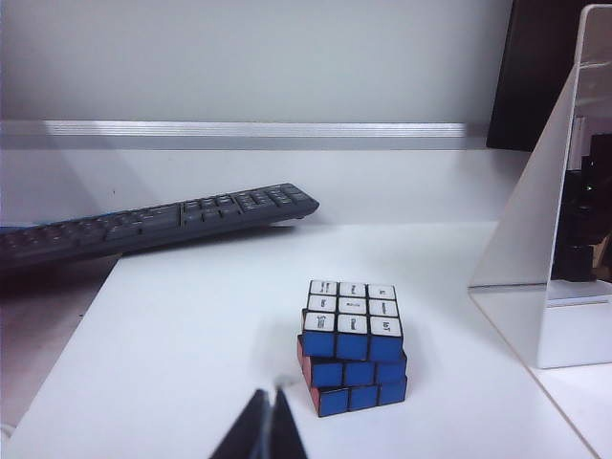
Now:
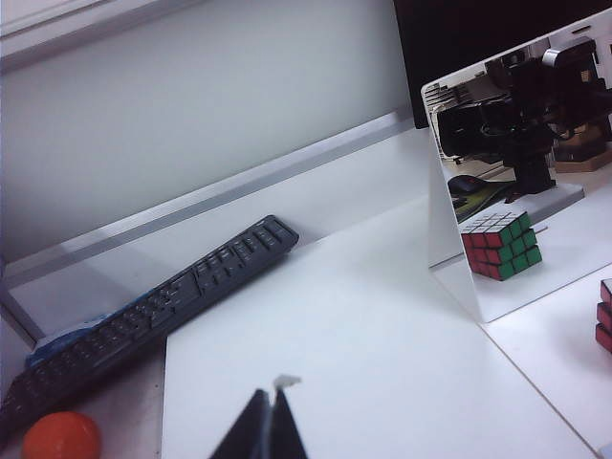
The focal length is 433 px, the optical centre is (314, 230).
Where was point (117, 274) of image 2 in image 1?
[92, 182]
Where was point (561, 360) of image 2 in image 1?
out of view
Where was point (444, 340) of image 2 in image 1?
[479, 372]
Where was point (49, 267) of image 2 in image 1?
[20, 142]
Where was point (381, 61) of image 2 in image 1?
[470, 65]
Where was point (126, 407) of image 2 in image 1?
[33, 324]
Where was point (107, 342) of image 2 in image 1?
[45, 239]
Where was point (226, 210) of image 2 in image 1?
[243, 158]
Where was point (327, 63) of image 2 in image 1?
[414, 43]
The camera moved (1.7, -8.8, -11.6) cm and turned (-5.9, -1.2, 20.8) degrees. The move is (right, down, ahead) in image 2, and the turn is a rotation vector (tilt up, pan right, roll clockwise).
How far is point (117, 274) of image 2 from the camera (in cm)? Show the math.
In image 1: (92, 182)
Lens distortion: small
With the camera's turn undone = (92, 182) rotated by (5.9, 1.2, -20.8) degrees = (91, 219)
Parallax in y = 219 - 274 = -55 px
Pixels from centre = 219 - 230 = -11 px
Depth = (focal length * move down - pixels from centre * move ahead) / parallax = (433 * (-8.8) - (-11) * (-11.6)) / (-55) = (-3810.4 - 127.6) / (-55) = -3938 / (-55) = 71.6 cm
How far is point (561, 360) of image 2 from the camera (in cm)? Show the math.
In image 1: out of view, so can't triangulate
Depth ~ 36.9 cm
